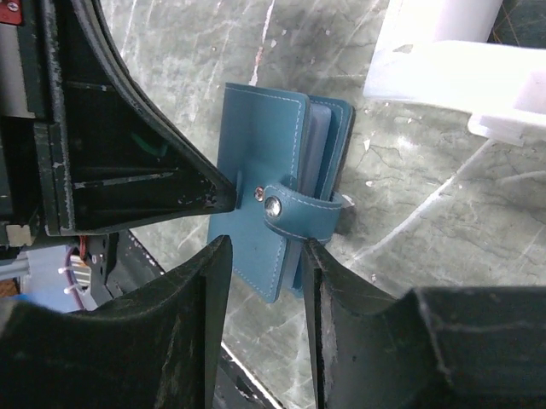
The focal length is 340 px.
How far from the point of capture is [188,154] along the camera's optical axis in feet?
0.520

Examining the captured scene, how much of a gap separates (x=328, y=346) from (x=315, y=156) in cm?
9.5

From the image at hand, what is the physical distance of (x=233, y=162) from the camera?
187mm

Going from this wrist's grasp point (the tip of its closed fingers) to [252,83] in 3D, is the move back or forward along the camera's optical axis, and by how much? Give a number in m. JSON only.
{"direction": "forward", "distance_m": 0.048}

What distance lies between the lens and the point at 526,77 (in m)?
0.049

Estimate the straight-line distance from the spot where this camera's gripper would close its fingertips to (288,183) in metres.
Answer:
0.026

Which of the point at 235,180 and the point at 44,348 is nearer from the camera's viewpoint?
the point at 44,348

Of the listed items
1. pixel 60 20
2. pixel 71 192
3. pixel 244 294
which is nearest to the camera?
pixel 60 20

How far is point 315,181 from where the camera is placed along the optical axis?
6.28 inches

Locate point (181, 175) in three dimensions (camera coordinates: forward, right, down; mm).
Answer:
(164, -48, -13)

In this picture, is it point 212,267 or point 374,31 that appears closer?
point 212,267

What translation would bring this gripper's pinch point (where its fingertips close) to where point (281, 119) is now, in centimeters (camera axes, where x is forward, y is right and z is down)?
(0.2, 0.4, -5.4)

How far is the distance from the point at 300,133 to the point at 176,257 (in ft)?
0.580

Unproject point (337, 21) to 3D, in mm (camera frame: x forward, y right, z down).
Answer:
(157, 27, -85)

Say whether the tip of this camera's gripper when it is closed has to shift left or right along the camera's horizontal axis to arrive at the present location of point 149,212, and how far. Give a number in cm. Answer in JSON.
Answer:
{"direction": "left", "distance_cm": 6.0}

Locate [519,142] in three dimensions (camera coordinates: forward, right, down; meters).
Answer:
(0.109, 0.079, -0.020)

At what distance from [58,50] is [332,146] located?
111mm

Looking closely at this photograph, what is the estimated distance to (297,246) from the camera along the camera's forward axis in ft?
0.535

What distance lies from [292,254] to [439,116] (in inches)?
3.48

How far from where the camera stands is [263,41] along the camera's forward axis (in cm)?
18.9

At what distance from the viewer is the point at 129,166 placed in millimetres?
149

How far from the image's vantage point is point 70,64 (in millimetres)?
118

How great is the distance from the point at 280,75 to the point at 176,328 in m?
0.149

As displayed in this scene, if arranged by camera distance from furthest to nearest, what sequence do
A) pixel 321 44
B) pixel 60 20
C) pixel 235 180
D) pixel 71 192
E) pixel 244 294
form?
pixel 244 294 > pixel 235 180 > pixel 321 44 > pixel 71 192 > pixel 60 20

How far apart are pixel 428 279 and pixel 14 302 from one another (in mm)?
139

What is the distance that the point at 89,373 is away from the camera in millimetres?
46
